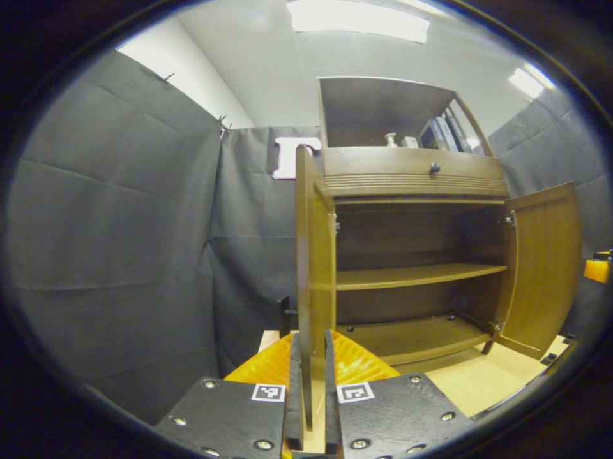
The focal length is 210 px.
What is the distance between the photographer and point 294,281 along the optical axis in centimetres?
100.7

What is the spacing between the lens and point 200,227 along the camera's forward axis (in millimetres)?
890

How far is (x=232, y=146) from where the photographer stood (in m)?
1.158

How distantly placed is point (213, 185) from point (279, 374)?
112.5 centimetres

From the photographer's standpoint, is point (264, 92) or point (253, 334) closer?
point (253, 334)

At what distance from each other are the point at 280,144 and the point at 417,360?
4.654 feet

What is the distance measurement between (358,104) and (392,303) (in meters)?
1.028

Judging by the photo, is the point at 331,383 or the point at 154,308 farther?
the point at 154,308

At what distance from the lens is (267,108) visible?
242.8cm

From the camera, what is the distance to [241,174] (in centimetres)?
111.1

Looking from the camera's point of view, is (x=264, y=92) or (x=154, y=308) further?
(x=264, y=92)

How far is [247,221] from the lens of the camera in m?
1.041

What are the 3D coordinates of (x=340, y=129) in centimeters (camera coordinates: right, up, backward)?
(17.0, 58.4, -91.9)

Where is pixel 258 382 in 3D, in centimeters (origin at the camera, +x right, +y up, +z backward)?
(-2.3, -8.0, -6.7)

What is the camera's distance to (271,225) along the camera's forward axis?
1060 mm

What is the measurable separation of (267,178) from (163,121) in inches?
27.28

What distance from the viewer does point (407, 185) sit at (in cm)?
46.3

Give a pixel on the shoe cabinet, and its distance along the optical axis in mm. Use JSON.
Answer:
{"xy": [411, 172], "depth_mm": 466}
